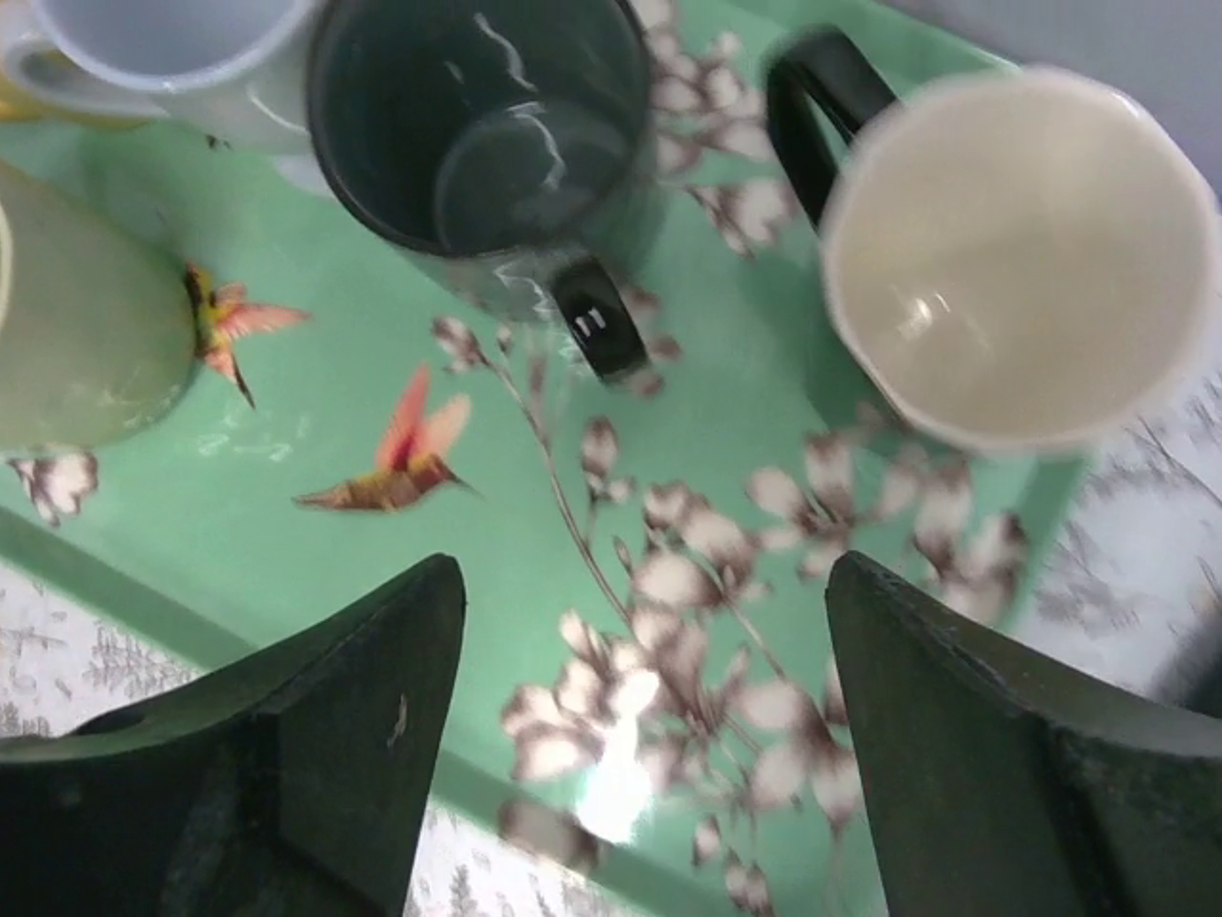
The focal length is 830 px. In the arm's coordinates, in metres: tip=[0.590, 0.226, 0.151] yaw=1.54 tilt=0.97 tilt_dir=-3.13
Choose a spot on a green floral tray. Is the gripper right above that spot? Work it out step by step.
Green floral tray: at (650, 520)
Spot straight below the gripper: (675, 558)
Error right in the image ≈ -0.009 m
Error up in the image ≈ 0.013 m
Image right, in the arm's axes = (cos(yaw), sin(yaw)) = (cos(1.54), sin(1.54)) = (0.031, 1.000)
Image up, in the arm's axes = (-sin(yaw), cos(yaw)) = (-1.000, 0.031)
Move = error right × image right + error up × image up = -0.009 × (0.031, 1.000) + 0.013 × (-1.000, 0.031) = (-0.013, -0.009) m
New position = tip + move = (0.590, 0.226) + (-0.013, -0.009) = (0.577, 0.217) m
Distance to move = √((-0.013)² + (-0.009)²) = 0.016 m
Lined up (within 0.02 m)? 0.016 < 0.02, so yes
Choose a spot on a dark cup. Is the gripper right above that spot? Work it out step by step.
Dark cup: at (482, 109)
Spot straight below the gripper: (675, 558)
Error right in the image ≈ -0.067 m
Error up in the image ≈ 0.158 m
Image right, in the arm's axes = (cos(yaw), sin(yaw)) = (cos(1.54), sin(1.54)) = (0.031, 1.000)
Image up, in the arm's axes = (-sin(yaw), cos(yaw)) = (-1.000, 0.031)
Move = error right × image right + error up × image up = -0.067 × (0.031, 1.000) + 0.158 × (-1.000, 0.031) = (-0.160, -0.062) m
New position = tip + move = (0.590, 0.226) + (-0.160, -0.062) = (0.430, 0.164) m
Distance to move = √((-0.160)² + (-0.062)²) = 0.172 m
Lined up (within 0.02 m)? 0.172 ≥ 0.02, so no
